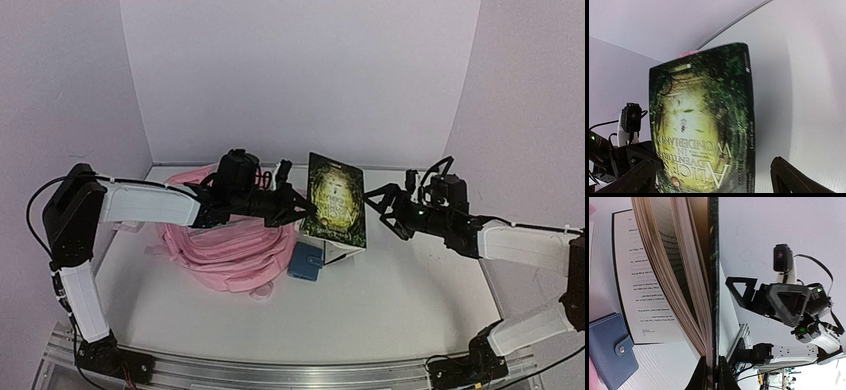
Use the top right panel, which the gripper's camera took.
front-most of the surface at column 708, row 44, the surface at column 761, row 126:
The surface at column 761, row 126.
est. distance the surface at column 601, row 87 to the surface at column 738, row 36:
75.4 centimetres.
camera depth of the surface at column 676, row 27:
54.0 centimetres.
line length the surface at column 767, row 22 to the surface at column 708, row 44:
28.8 centimetres.
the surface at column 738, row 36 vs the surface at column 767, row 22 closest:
The surface at column 767, row 22.
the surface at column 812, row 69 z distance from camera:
20.7 centimetres.
